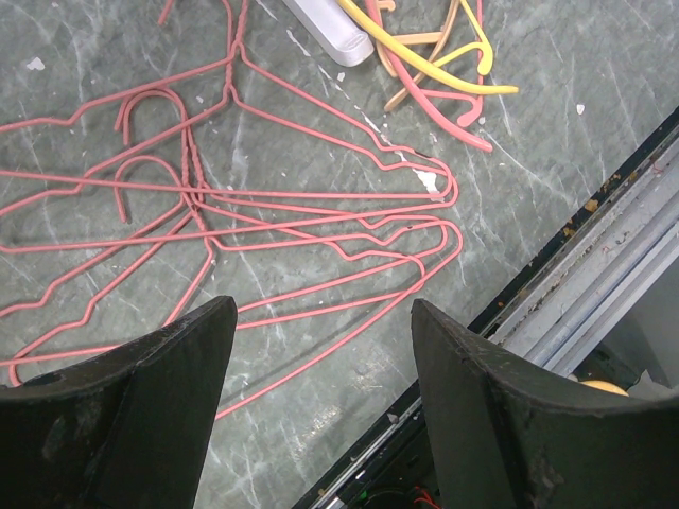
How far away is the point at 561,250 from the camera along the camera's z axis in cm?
41.6

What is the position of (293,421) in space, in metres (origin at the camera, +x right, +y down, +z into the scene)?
(-0.041, 0.151, 0.381)

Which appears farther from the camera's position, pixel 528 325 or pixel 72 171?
pixel 528 325

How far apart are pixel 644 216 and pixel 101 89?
537mm

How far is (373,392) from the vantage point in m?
0.39

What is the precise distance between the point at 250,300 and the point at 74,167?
189mm

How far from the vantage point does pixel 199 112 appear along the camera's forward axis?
0.36 meters

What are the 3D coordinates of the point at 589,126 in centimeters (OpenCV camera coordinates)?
(25.4, -13.2, 41.6)

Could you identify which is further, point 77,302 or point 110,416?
point 77,302

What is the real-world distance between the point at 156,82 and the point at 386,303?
0.28 meters

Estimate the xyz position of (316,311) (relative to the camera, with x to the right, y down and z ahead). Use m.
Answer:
(-0.020, 0.049, 0.377)

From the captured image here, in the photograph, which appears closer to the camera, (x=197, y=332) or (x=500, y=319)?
(x=197, y=332)

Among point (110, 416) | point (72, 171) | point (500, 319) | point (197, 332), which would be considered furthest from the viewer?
point (500, 319)

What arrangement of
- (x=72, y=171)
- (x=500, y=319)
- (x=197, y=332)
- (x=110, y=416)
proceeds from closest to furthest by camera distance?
(x=110, y=416) < (x=197, y=332) < (x=72, y=171) < (x=500, y=319)

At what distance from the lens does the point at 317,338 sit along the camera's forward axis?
382 mm

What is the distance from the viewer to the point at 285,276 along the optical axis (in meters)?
0.38

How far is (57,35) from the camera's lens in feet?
1.14

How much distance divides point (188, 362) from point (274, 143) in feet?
0.96

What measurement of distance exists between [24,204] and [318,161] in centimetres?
25.3

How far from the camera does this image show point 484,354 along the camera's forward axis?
0.10 m

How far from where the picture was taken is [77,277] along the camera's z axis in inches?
13.91

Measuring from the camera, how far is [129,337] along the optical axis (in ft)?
1.18
